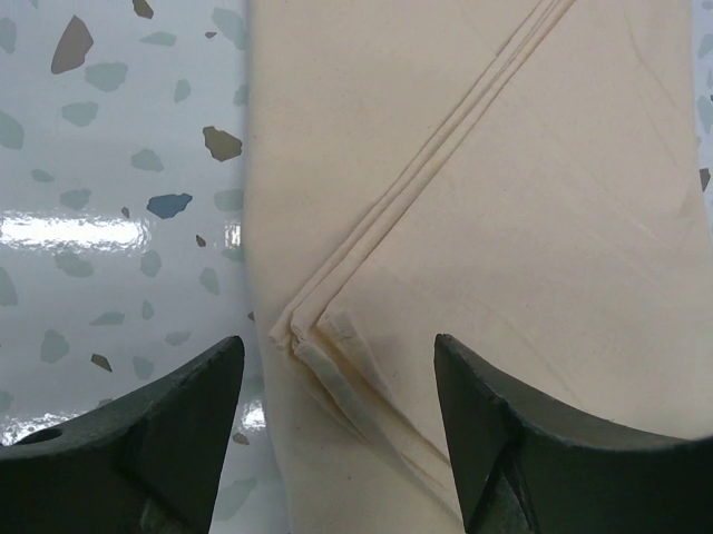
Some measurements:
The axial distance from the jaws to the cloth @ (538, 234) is 8.4 cm.
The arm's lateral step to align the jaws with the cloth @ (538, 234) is 10.0 cm right.
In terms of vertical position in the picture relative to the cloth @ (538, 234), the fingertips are further down.
